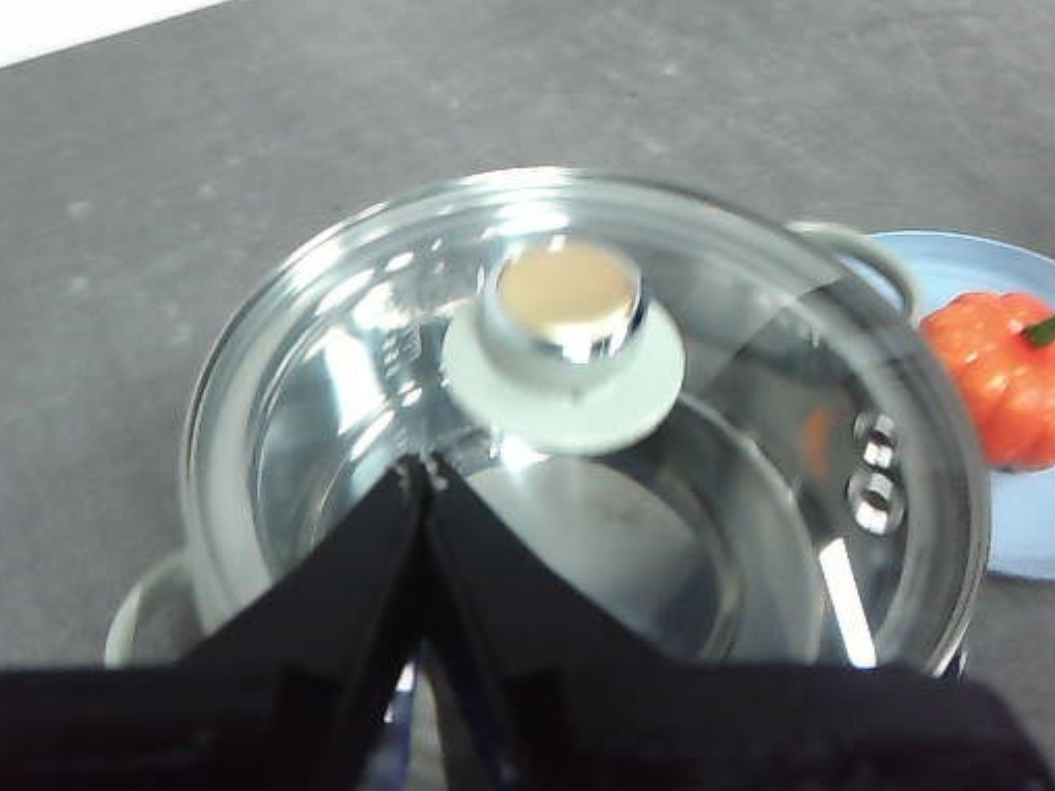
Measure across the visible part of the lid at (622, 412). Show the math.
Real size ≈ 24.1 cm
Edge pixels: (205, 372), (974, 446)
Size in the image = √((974 − 205)² + (446 − 372)²) = 773 px
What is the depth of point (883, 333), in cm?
31.5
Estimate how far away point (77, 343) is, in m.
0.528
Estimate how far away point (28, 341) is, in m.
0.532
